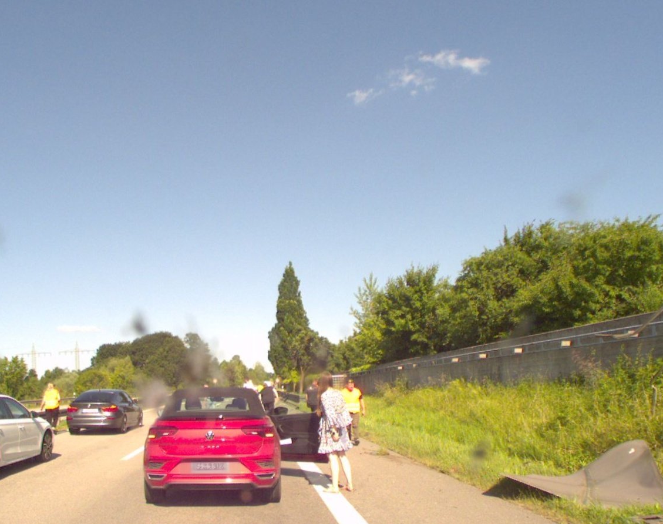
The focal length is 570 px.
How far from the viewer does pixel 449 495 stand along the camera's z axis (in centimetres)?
772

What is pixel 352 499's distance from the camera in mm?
7176

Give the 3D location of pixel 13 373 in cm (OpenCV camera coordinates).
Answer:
(-3984, 1307, 6448)

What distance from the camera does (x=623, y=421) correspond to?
36.6ft

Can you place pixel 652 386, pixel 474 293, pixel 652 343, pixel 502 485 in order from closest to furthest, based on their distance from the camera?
pixel 502 485
pixel 652 386
pixel 652 343
pixel 474 293

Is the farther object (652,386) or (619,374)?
(619,374)

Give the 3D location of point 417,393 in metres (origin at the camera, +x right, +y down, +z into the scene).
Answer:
(3.46, 5.47, 24.30)

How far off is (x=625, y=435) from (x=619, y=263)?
7393 mm

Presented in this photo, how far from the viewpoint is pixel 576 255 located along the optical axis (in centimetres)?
2105

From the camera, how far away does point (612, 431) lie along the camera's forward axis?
11459 mm

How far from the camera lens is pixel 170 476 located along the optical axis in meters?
6.32

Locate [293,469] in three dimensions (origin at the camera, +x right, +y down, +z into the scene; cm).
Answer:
(-68, 366, 988)

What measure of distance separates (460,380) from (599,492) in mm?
13191

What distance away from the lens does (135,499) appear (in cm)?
660

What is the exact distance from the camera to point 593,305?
55.9 ft

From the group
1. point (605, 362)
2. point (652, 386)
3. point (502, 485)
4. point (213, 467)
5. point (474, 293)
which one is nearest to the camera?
point (213, 467)

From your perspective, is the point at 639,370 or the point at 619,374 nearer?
the point at 639,370

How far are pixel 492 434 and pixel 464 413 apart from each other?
3552 millimetres

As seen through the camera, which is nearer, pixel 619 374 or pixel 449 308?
pixel 619 374

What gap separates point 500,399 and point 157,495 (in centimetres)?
1262

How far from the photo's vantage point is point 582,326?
15587mm

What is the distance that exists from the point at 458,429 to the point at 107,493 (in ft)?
37.7

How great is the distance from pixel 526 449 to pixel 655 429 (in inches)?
99.4
